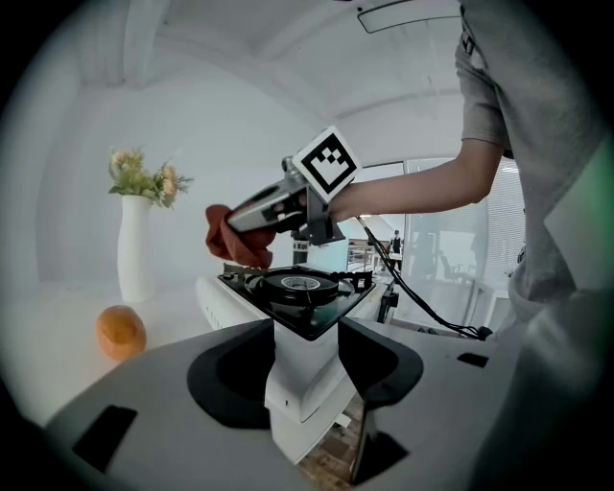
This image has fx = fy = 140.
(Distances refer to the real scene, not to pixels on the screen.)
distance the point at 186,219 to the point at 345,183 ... 100.9 centimetres
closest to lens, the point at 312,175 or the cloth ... The point at 312,175
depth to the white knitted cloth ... No white knitted cloth in view
